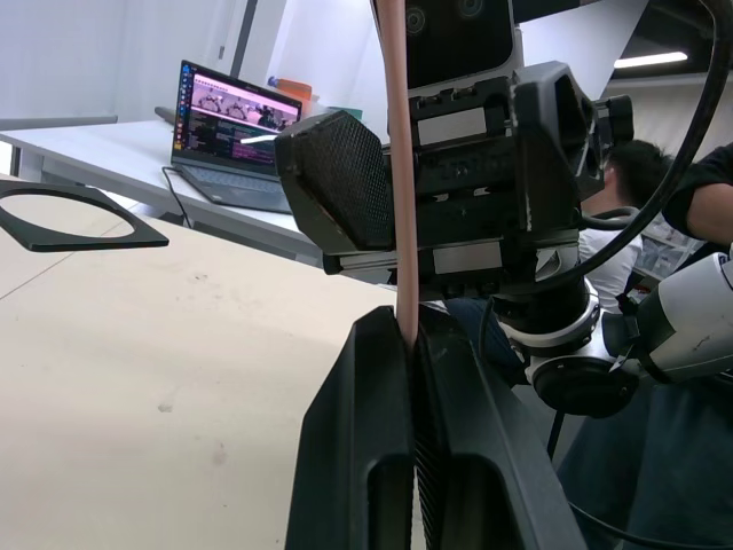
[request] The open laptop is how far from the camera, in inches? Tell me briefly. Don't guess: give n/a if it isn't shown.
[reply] It's roughly 45.8 in from the lens.
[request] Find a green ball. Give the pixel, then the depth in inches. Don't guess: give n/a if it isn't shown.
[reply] n/a
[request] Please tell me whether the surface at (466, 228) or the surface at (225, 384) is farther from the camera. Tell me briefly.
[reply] The surface at (225, 384).
